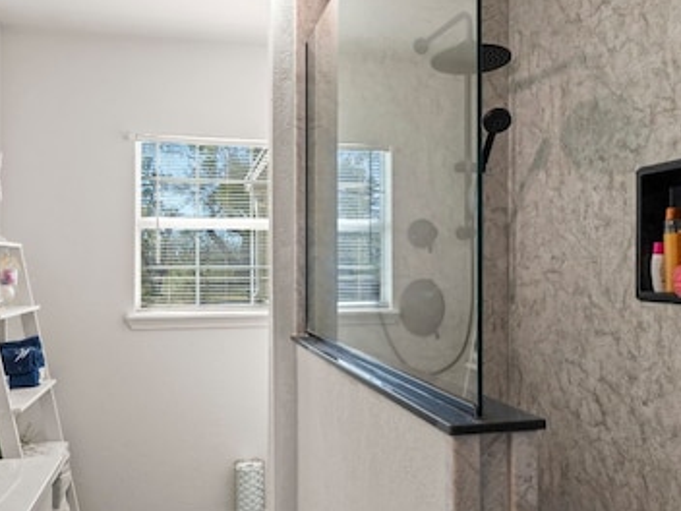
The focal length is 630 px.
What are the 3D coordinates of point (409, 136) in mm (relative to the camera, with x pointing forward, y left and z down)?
(1422, -150, -262)

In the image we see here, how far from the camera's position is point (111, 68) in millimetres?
3111

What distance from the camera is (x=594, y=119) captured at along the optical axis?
217cm

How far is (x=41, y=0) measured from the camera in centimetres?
270

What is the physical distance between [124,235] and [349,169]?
1.70m

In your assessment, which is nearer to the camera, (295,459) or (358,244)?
(358,244)

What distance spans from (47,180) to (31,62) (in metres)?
0.56

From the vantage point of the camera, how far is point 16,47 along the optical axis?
3.00 m

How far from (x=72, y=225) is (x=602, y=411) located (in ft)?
8.08

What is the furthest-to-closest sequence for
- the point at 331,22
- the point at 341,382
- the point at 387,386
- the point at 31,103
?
the point at 31,103
the point at 331,22
the point at 341,382
the point at 387,386

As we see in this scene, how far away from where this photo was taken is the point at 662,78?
187 centimetres

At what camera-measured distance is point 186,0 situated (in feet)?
8.90

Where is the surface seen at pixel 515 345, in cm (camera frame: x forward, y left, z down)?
(265, -72, 38)

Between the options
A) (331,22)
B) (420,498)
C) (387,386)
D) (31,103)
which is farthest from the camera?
(31,103)

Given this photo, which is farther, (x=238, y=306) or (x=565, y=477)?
(x=238, y=306)

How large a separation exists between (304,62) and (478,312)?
1585 millimetres

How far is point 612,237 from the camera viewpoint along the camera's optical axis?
2078 millimetres

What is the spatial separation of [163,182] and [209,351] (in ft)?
2.92

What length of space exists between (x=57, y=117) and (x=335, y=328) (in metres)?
1.95

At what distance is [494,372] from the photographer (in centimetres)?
270

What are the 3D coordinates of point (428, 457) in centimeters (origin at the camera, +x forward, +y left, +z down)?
(110, -15, 36)

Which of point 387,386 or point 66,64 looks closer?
point 387,386

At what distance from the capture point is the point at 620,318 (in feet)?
6.67
